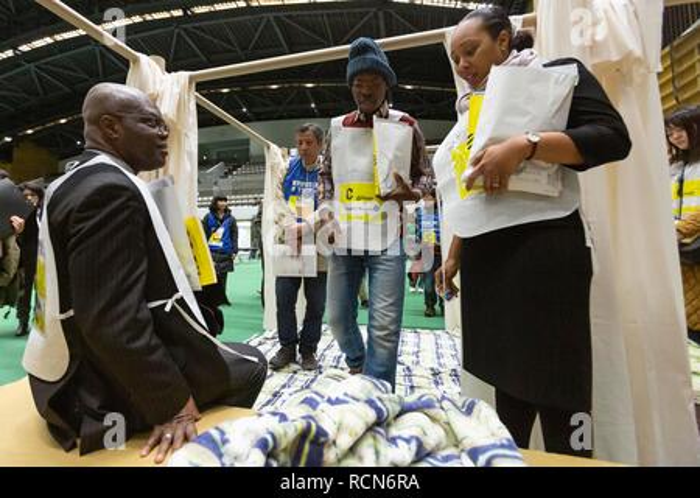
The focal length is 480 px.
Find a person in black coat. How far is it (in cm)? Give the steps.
Pixel: (529, 254)
Edges: (498, 8), (548, 450)
Span in the image = sqrt((548 - 498)^2 + (450 - 8)^2) = 445 px
Real span: about 133.7 cm
Distance from the camera = focal length * real span / span in the image = 480 * 133.7 / 445 = 144.2 cm
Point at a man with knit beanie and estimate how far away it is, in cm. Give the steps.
Pixel: (369, 215)
Edges: (366, 374), (372, 41)
Span in the image = sqrt((372 - 366)^2 + (374 - 41)^2) = 333 px
Real span: about 168.5 cm
Distance from the camera = focal length * real span / span in the image = 480 * 168.5 / 333 = 242.9 cm
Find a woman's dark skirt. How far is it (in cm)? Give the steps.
Pixel: (529, 312)
Edges: (520, 226), (540, 405)
Span in the image = sqrt((540 - 520)^2 + (405 - 226)^2) = 180 px
Real span: about 54.0 cm
Distance from the camera = focal length * real span / span in the image = 480 * 54.0 / 180 = 144.0 cm
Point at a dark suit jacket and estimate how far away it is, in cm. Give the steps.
Pixel: (117, 318)
Edges: (92, 153), (136, 430)
Span in the image = sqrt((136 - 92)^2 + (430 - 153)^2) = 280 px
Real span: about 73.3 cm
Distance from the camera = focal length * real span / span in the image = 480 * 73.3 / 280 = 125.7 cm
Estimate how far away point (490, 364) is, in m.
1.539
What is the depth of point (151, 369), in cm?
122.4
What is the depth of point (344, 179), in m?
2.504
